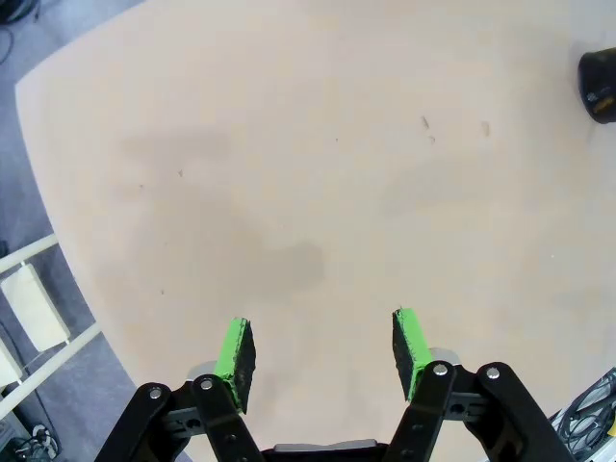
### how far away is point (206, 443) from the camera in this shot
The camera is 304 millimeters from point (206, 443).

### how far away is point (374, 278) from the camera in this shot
The camera is 279 millimeters from point (374, 278).

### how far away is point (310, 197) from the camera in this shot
The camera is 259 millimeters from point (310, 197).

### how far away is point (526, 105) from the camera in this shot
The camera is 258 millimeters from point (526, 105).

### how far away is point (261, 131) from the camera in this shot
The camera is 245 millimeters from point (261, 131).

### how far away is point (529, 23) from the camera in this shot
The camera is 240 millimeters from point (529, 23).

